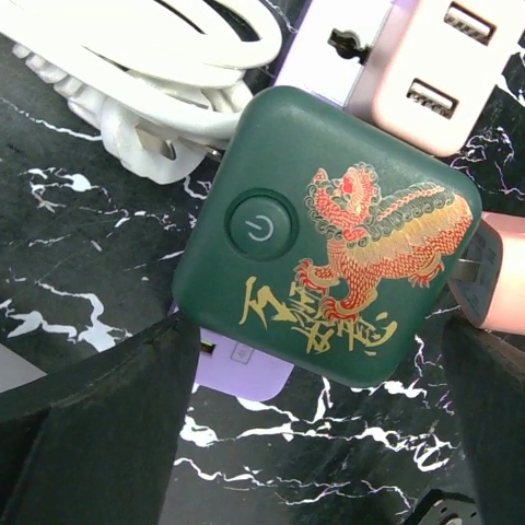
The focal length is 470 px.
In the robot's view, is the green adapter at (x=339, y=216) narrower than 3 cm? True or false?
false
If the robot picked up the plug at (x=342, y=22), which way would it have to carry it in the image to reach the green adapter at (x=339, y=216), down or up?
down
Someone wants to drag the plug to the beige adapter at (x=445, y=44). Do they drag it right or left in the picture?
right
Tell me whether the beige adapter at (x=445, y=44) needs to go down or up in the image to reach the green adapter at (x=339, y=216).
down
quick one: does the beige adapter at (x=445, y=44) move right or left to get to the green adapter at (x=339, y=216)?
left
